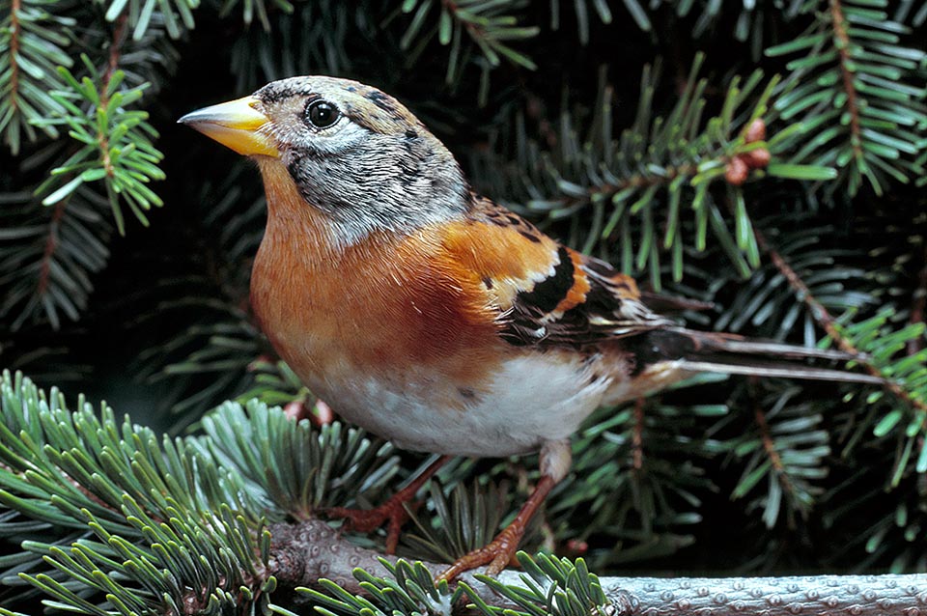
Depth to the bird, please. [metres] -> around 0.254 m
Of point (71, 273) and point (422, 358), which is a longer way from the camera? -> point (71, 273)
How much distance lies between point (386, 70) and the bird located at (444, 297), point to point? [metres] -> around 0.071 m
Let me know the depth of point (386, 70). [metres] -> around 0.303 m
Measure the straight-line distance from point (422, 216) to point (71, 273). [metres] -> around 0.078 m
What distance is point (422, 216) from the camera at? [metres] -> around 0.264 m
